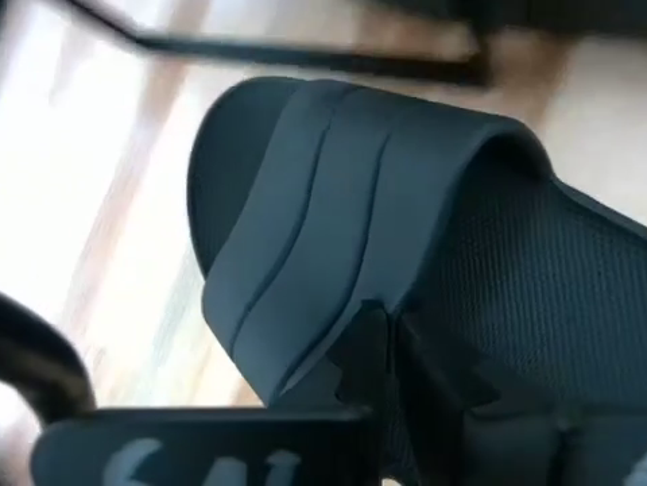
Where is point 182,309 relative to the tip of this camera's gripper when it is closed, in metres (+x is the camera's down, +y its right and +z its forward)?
(0.010, -0.081, 0.093)

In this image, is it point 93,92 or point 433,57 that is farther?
point 93,92

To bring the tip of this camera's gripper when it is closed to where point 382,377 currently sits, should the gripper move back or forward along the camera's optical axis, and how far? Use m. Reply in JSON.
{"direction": "back", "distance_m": 0.041}

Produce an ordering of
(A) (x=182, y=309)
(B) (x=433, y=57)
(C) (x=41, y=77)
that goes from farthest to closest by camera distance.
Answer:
(C) (x=41, y=77)
(A) (x=182, y=309)
(B) (x=433, y=57)

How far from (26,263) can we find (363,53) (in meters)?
0.237

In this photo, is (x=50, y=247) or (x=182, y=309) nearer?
(x=182, y=309)

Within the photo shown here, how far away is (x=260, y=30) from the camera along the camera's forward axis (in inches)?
7.80

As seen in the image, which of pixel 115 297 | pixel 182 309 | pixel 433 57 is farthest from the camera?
pixel 115 297

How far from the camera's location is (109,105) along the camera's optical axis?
0.817ft

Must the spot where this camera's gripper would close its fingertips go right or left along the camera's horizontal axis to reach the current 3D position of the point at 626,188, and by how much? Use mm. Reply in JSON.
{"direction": "right", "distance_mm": 68}

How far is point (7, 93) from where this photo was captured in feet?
1.017

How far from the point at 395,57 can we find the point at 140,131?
0.141 m

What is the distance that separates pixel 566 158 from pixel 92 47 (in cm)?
26.5

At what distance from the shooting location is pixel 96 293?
0.235 metres

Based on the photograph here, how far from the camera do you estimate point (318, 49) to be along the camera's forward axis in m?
0.180

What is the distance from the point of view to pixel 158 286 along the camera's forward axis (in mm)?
211

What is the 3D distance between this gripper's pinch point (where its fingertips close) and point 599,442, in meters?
0.075

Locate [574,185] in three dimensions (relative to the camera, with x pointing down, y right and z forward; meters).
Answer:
(-0.017, 0.075, 0.125)

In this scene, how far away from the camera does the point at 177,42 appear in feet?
0.744

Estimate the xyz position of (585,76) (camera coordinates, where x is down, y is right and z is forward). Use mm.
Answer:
(-51, 80, 127)

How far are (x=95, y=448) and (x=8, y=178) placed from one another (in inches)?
12.71

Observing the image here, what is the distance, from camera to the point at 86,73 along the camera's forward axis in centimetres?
26.5

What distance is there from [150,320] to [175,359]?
0.025 meters

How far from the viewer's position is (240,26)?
205 mm

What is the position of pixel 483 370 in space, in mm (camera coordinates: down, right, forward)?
(20, 25, 67)

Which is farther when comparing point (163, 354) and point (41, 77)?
point (41, 77)

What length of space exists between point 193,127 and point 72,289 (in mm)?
116
